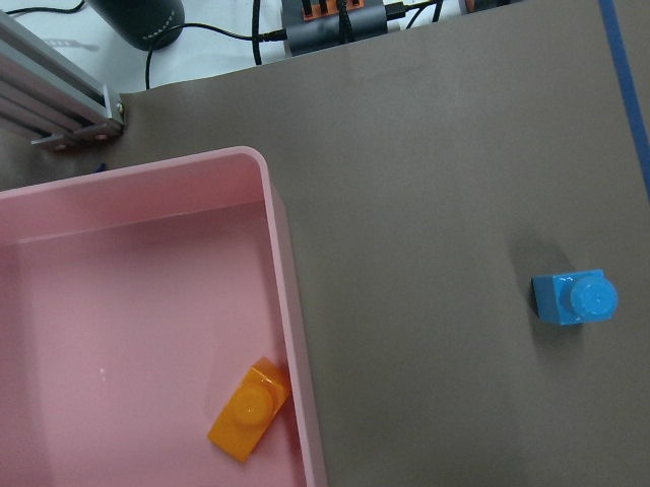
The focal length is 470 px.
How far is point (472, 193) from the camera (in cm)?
34.2
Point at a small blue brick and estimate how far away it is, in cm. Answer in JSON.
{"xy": [572, 298], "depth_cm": 27.9}
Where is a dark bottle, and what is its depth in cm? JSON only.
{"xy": [138, 20], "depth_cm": 44.0}
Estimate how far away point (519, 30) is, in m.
0.348
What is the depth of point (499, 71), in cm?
34.7
